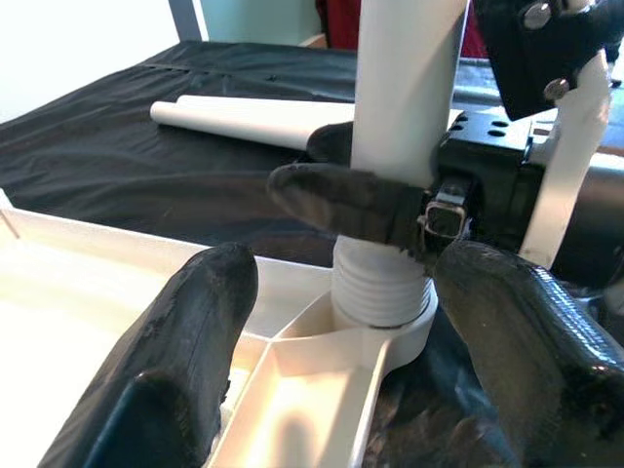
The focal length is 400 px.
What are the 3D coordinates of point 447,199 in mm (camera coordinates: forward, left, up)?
(122, -40, 11)

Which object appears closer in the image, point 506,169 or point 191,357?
point 191,357

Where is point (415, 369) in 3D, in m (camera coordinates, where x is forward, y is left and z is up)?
(0.208, -0.052, -0.071)

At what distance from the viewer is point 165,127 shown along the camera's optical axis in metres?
0.55

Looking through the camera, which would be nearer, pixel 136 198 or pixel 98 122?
pixel 136 198

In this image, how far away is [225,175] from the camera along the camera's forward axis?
42.2cm

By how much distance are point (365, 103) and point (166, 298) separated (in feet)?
0.32

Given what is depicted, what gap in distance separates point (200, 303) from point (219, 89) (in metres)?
0.67

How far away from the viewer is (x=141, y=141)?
0.52 metres

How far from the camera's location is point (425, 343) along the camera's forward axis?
210 mm

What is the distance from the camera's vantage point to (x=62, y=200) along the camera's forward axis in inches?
16.38

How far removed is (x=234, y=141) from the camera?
1.597 feet

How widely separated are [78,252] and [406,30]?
0.25m

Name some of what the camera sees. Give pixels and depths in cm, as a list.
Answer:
- corner socket [384, 323]: 18.9 cm

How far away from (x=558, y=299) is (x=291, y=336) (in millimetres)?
145

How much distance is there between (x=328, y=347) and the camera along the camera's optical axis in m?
0.19

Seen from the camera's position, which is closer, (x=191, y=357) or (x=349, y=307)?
(x=191, y=357)

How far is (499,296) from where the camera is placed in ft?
0.24
